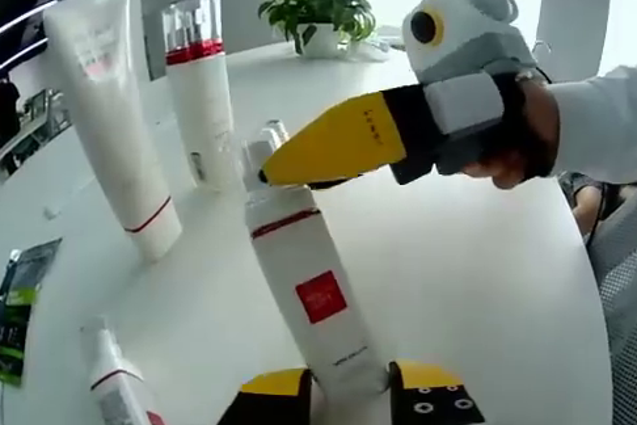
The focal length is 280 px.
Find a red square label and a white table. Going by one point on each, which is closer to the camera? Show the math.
Red square label: pixel (315, 291), depth ≈ 9.7 cm
White table: pixel (494, 290), depth ≈ 16.3 cm
Depths: 9.7 < 16.3
Answer: red square label
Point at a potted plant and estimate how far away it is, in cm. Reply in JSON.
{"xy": [321, 4], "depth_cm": 62.5}
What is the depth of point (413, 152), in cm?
9.1
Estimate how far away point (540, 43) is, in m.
1.338
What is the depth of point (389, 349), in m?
0.136
